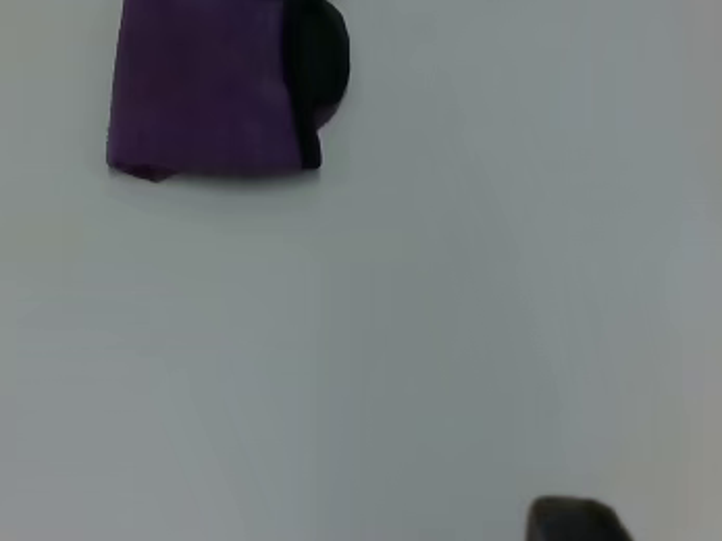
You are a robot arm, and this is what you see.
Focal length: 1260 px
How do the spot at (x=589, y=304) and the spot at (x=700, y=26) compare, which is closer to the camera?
the spot at (x=589, y=304)
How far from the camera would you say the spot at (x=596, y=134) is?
599 mm
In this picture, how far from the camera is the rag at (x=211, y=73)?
570 mm
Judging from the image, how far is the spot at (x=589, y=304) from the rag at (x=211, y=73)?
196 mm
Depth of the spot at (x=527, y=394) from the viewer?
526 mm
